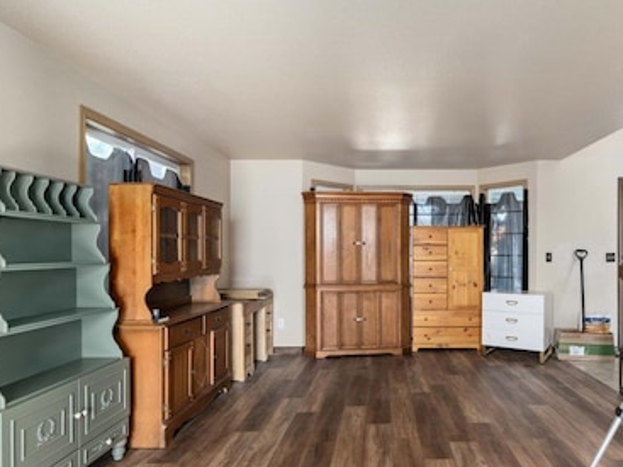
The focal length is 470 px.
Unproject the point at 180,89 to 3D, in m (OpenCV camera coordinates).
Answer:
(-0.87, -0.98, 3.56)

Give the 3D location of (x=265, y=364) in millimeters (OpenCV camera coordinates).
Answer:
(-490, 1496, 5383)

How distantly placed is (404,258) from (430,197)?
1183 mm

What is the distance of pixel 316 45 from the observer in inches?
107

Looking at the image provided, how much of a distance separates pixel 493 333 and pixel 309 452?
338cm

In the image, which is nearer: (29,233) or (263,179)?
(29,233)

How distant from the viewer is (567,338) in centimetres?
506

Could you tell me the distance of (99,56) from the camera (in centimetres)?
307

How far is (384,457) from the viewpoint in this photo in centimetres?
268

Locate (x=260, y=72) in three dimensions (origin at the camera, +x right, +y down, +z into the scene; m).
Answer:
(-0.29, -1.00, 3.18)

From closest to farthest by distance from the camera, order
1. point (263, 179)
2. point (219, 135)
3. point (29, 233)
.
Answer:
point (29, 233) < point (219, 135) < point (263, 179)

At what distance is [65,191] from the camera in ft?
9.38

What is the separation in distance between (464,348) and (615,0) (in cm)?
453

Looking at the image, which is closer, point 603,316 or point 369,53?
point 369,53

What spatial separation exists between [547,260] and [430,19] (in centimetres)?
430

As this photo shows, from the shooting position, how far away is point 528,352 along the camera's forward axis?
5.47 m

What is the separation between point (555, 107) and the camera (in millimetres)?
3635

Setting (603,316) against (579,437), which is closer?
(579,437)

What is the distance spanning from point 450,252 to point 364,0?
4081mm

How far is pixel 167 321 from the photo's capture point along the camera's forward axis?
3.20m

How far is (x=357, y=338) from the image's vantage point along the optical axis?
18.3ft

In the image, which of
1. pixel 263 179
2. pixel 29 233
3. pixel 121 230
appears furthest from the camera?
pixel 263 179

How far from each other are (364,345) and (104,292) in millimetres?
3304
